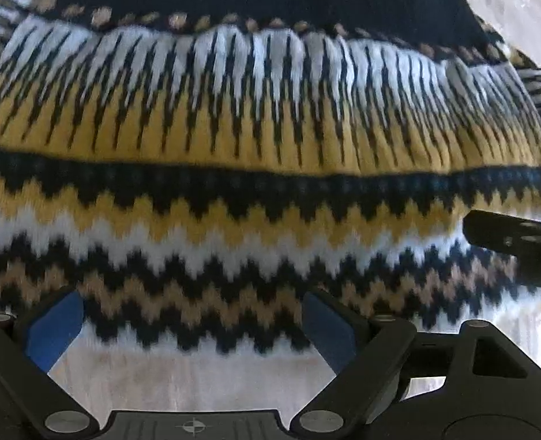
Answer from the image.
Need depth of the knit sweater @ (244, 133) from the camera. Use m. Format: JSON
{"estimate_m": 0.210}
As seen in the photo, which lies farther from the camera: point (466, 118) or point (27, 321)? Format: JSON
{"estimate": "point (466, 118)"}
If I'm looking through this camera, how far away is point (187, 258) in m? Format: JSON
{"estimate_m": 0.190}
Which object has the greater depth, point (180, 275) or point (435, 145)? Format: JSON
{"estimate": "point (435, 145)"}
